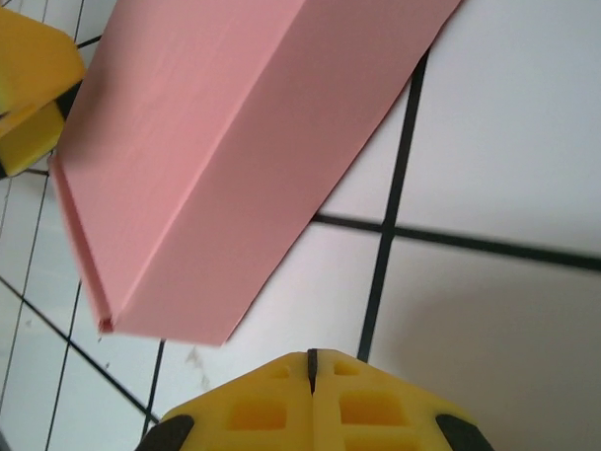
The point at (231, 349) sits 5.7in from the camera.
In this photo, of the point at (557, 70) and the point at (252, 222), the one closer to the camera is the point at (557, 70).
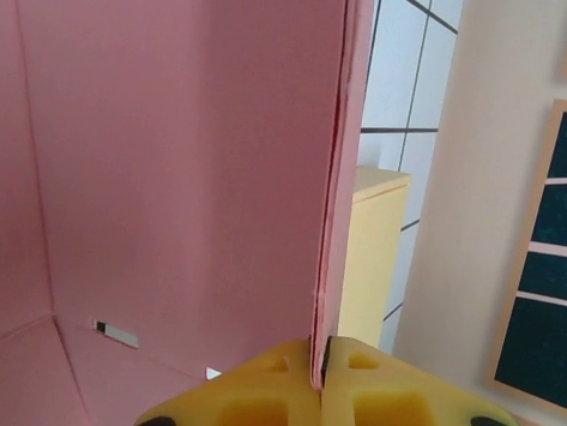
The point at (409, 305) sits 22.6in from the camera.
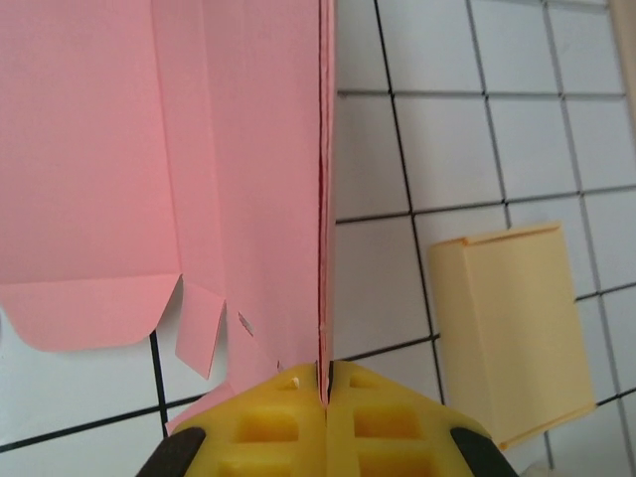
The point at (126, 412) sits 9.1in from the camera.
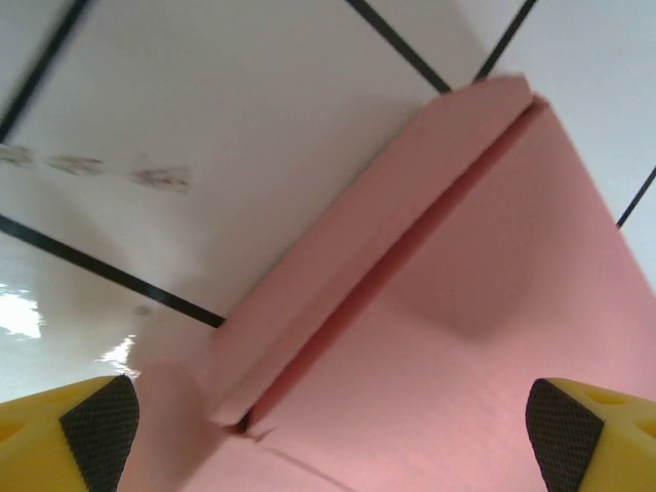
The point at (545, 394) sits 3.4in from the camera.
